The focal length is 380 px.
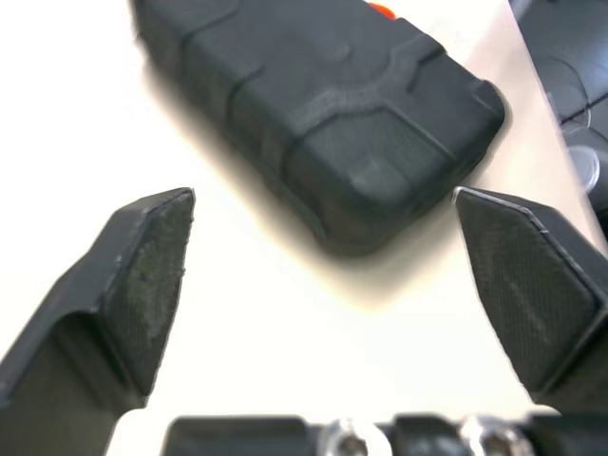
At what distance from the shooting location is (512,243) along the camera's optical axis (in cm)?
7.3

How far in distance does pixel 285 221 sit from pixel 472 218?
15.3 cm

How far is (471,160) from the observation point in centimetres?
21.8

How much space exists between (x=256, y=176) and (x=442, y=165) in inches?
4.56

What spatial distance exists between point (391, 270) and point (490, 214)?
0.14m

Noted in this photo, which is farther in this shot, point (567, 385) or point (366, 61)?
point (366, 61)

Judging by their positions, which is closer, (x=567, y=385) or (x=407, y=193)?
(x=567, y=385)

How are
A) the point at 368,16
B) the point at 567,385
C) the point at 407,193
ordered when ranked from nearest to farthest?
the point at 567,385 < the point at 407,193 < the point at 368,16

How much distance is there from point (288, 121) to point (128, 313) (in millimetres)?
158

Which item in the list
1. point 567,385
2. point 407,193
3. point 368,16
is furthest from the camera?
point 368,16

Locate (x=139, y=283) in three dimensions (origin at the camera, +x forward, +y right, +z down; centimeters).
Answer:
(6.4, -2.8, 1.0)

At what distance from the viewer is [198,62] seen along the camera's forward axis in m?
0.23

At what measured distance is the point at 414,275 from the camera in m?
0.22

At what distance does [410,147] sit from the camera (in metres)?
0.20

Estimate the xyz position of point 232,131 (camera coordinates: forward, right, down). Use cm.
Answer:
(23.3, -4.5, -6.0)

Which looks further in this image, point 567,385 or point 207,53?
point 207,53

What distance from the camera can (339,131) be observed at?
0.20 meters

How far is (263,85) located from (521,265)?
7.08 inches

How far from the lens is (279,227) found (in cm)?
23.0

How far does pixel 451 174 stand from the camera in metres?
0.21

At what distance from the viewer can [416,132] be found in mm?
209

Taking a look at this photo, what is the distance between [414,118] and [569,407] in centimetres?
18.0

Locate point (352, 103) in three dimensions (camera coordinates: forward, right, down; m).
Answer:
(0.214, 0.028, -0.072)
